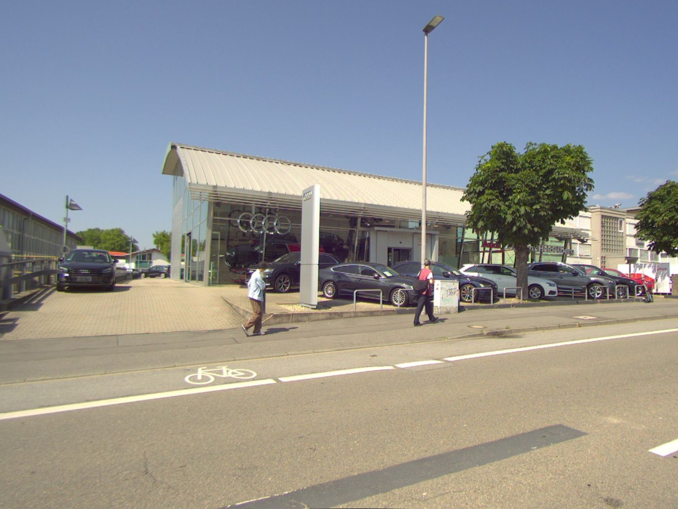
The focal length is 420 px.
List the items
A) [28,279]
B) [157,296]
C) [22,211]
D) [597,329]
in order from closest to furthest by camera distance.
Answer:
[597,329] < [157,296] < [28,279] < [22,211]

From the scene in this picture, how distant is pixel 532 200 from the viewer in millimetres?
15865

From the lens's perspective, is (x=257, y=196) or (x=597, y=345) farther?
(x=257, y=196)

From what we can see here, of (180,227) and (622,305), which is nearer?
(622,305)

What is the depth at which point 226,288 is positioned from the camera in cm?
1725

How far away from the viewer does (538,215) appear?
1575 cm

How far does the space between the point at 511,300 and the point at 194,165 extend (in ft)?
50.4

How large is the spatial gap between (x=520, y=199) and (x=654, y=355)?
30.0 ft

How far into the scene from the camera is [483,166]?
1576 cm

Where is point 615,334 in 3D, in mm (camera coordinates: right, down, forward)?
(6463, 1789, 9394)

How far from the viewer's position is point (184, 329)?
10.3m

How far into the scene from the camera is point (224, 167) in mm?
20995

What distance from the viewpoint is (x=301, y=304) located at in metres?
13.6

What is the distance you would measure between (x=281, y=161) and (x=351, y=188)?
6.21 m

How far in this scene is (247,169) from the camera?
21779 mm

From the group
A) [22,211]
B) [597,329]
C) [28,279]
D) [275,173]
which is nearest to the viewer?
[597,329]

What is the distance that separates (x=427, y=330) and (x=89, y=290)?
40.3 ft

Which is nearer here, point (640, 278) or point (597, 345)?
point (597, 345)

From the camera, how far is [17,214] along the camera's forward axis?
25646mm

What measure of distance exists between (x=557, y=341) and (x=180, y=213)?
88.6 ft

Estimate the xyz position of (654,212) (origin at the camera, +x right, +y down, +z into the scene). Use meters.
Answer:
(18.40, -2.38, 23.44)

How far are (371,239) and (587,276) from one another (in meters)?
10.7

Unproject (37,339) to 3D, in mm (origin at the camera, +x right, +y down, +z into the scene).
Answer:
(-6203, 1681, 8929)
